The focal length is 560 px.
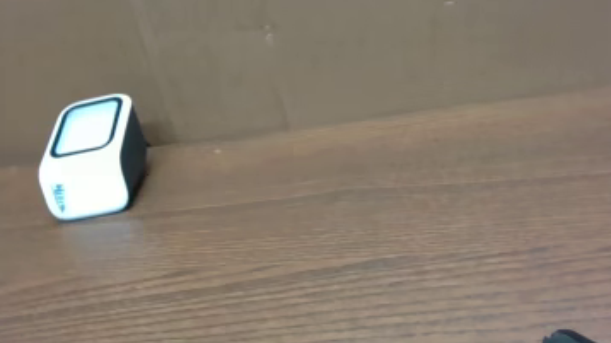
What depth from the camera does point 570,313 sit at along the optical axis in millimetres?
332

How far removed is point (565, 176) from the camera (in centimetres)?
45.7

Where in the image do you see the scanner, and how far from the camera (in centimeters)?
[91,156], 54.6 centimeters

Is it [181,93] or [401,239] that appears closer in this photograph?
[401,239]

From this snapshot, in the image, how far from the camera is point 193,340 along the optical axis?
0.38 meters

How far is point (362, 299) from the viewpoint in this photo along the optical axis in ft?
1.24

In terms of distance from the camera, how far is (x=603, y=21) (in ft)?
1.83

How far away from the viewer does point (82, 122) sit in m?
0.59

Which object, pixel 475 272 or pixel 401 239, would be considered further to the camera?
pixel 401 239

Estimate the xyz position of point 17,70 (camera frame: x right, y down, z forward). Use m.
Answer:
(-0.373, -0.131, 0.692)

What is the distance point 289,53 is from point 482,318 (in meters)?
0.38

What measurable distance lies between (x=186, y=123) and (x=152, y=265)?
0.26 m

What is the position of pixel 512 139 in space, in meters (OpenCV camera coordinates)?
(0.194, -0.031, 0.530)

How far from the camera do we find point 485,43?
584mm

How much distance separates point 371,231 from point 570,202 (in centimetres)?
15.0

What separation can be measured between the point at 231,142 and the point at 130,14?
0.620 ft

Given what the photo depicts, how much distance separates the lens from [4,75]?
699mm

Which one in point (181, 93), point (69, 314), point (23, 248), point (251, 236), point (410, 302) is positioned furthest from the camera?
point (181, 93)
